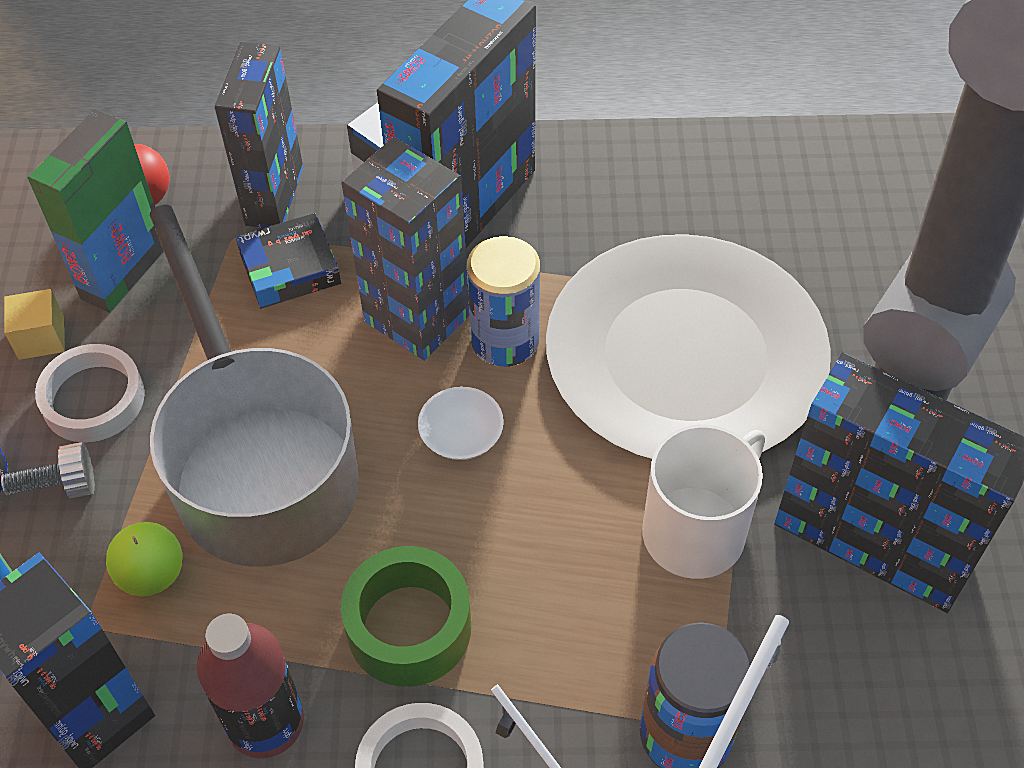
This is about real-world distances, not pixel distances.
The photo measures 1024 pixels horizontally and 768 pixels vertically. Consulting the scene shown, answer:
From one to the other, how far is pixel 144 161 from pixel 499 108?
37.1 cm

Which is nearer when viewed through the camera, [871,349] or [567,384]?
[871,349]

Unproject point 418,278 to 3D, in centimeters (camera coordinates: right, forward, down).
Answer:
(-8.3, 122.6, -9.4)

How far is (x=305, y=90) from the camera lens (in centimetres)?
255.4

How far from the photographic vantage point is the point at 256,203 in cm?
139.2

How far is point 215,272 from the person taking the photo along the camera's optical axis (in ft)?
4.565

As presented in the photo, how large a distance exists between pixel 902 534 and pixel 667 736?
26.2cm

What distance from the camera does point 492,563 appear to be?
1204 millimetres

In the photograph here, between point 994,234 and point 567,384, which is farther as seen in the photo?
point 567,384

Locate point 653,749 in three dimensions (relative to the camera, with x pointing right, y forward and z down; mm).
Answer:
(111, 1079, 286)

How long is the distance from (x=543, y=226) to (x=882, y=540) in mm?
487

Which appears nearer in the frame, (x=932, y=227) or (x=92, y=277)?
(x=932, y=227)

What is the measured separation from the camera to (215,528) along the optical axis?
3.778 ft

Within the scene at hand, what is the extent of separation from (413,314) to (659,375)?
9.47 inches

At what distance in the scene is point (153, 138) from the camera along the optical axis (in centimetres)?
149.7

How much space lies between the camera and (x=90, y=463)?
4.112 feet

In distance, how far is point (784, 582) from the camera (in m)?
1.192
